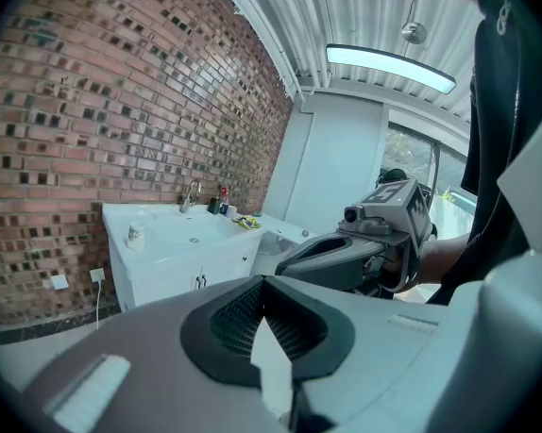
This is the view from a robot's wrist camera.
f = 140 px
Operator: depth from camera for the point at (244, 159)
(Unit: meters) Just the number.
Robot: 1.40
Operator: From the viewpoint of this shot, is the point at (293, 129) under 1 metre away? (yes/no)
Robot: No
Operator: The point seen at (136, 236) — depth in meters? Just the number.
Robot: 0.40
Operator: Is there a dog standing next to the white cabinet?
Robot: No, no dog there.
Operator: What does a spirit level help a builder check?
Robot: A spirit level helps check whether a surface is perfectly horizontal or vertical.
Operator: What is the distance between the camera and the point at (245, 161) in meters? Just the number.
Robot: 1.43
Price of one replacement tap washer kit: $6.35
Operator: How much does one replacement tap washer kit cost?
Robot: One replacement tap washer kit costs $6.35.
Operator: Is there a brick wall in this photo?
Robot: Yes, a brick wall is visible on the left side.
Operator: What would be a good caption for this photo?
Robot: A tilted wide-angle view of a room with a white sink cabinet against a brick wall and a gripper device in the foreground.
